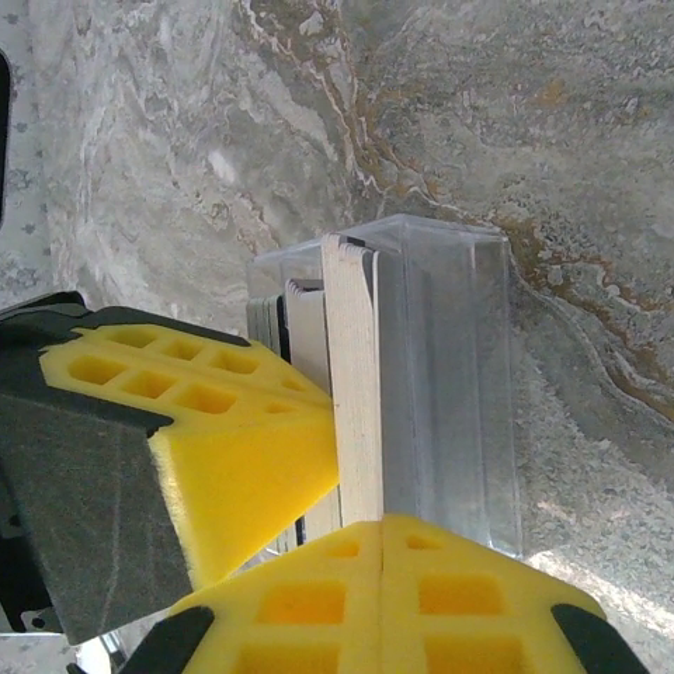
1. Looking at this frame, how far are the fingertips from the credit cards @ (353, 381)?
approximately 3.1 cm
